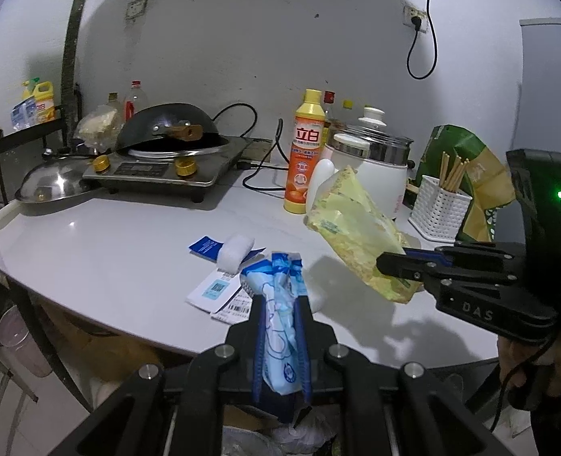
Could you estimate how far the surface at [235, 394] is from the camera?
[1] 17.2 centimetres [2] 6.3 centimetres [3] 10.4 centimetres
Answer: 2
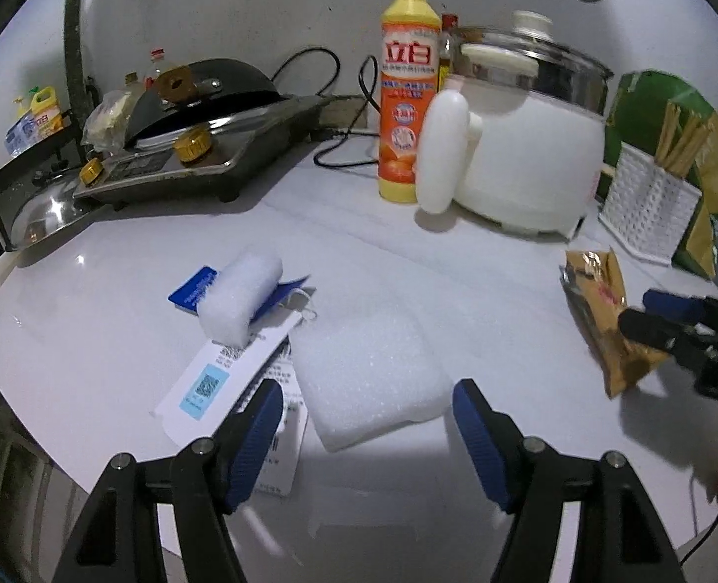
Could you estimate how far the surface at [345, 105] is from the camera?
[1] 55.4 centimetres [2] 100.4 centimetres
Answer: 1
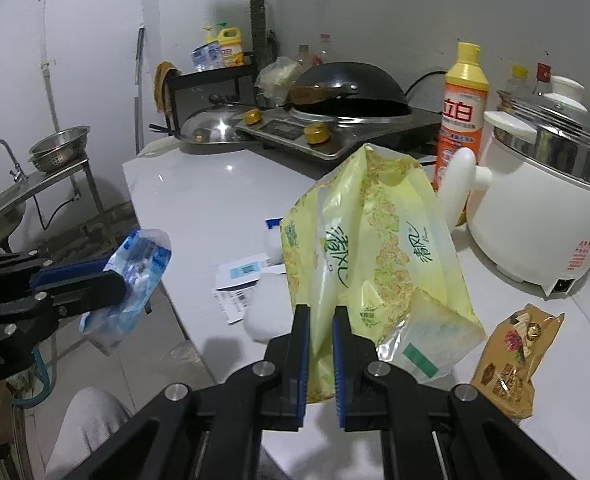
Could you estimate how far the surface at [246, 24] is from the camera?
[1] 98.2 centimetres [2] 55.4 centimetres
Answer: 1
